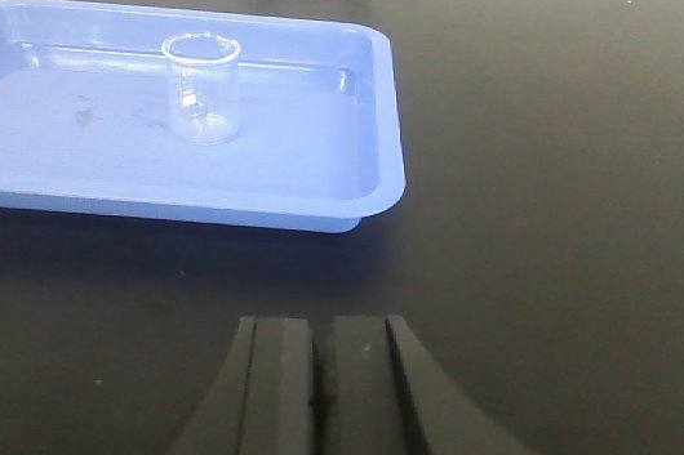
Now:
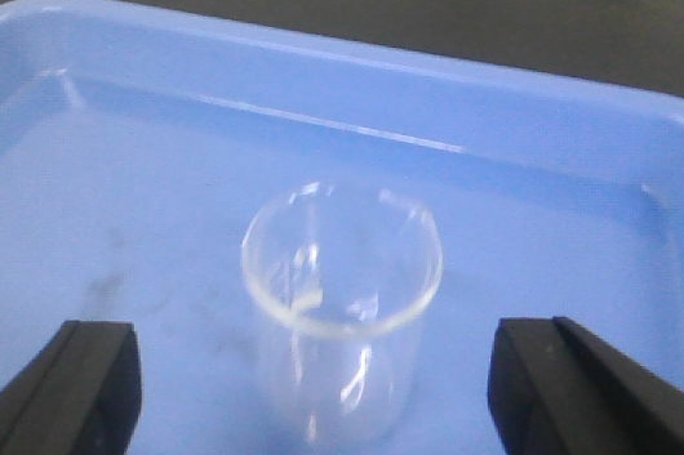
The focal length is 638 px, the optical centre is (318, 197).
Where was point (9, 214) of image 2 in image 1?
[22, 93]
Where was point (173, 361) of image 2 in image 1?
[127, 131]
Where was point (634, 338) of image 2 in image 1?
[337, 111]
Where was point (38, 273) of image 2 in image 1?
[47, 111]
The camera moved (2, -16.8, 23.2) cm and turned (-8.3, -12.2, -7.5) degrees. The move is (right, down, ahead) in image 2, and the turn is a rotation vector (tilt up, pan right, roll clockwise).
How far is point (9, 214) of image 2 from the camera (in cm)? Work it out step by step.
Same point in image 1: (22, 93)
Lens distortion: small
Without the rotation = (22, 93) rotated by (8.3, 12.2, 7.5) degrees = (188, -22)
Shift in y = -22 - 214 = -236 px
Pixels from centre = -22 - 197 = -219 px
Depth = (focal length * move down - pixels from centre * move ahead) / shift = (638 * (-16.8) - (-219) * 23.2) / (-236) = (-10718.4 - (-5080.8)) / (-236) = -5637.6 / (-236) = 23.9 cm
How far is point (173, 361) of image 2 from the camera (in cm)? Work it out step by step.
Same point in image 1: (127, 131)
Lens distortion: small
Without the rotation = (127, 131) rotated by (8.3, 12.2, 7.5) degrees = (281, 24)
Shift in y = 24 - 361 = -337 px
Pixels from centre = 24 - 197 = -173 px
Depth = (focal length * move down - pixels from centre * move ahead) / shift = (638 * (-16.8) - (-173) * 23.2) / (-337) = (-10718.4 - (-4013.6)) / (-337) = -6704.8 / (-337) = 19.9 cm
